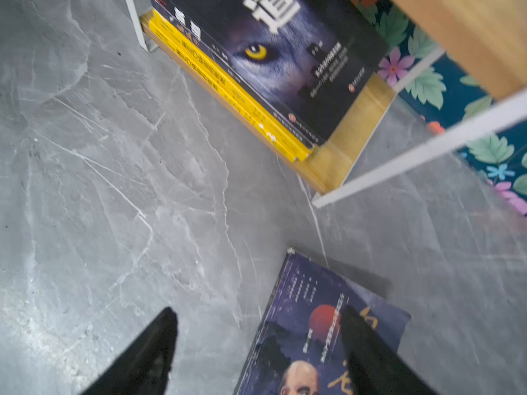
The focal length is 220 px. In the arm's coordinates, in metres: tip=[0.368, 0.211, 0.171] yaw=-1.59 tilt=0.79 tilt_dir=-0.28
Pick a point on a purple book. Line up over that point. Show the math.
Purple book: at (295, 361)
Going straight down, the gripper lands at: (216, 283)
Gap right in the picture ~ 0.080 m
Gap up in the picture ~ -0.071 m
Picture right, in the arm's axes = (cos(yaw), sin(yaw)) = (cos(-1.59), sin(-1.59)) = (-0.019, -1.000)
Picture up, in the arm's axes = (-sin(yaw), cos(yaw)) = (1.000, -0.019)
Move = gap right * picture right + gap up * picture up = 0.080 * (-0.019, -1.000) + (-0.071) * (1.000, -0.019) = (-0.073, -0.079) m
Target = tip + move = (0.368, 0.211) + (-0.073, -0.079) = (0.295, 0.132) m
Distance to move = sqrt((-0.073)**2 + (-0.079)**2) = 0.108 m
Lined up to begin with (within 0.02 m)? 0.108 >= 0.02, so no
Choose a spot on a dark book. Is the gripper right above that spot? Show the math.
Dark book: at (302, 51)
Going straight down, the gripper lands at: (216, 283)
Gap right in the picture ~ 0.065 m
Gap up in the picture ~ 0.209 m
Picture right, in the arm's axes = (cos(yaw), sin(yaw)) = (cos(-1.59), sin(-1.59)) = (-0.019, -1.000)
Picture up, in the arm's axes = (-sin(yaw), cos(yaw)) = (1.000, -0.019)
Move = gap right * picture right + gap up * picture up = 0.065 * (-0.019, -1.000) + 0.209 * (1.000, -0.019) = (0.208, -0.069) m
Target = tip + move = (0.368, 0.211) + (0.208, -0.069) = (0.576, 0.142) m
Distance to move = sqrt(0.208**2 + (-0.069)**2) = 0.219 m
Lined up (within 0.02 m)? 0.219 >= 0.02, so no
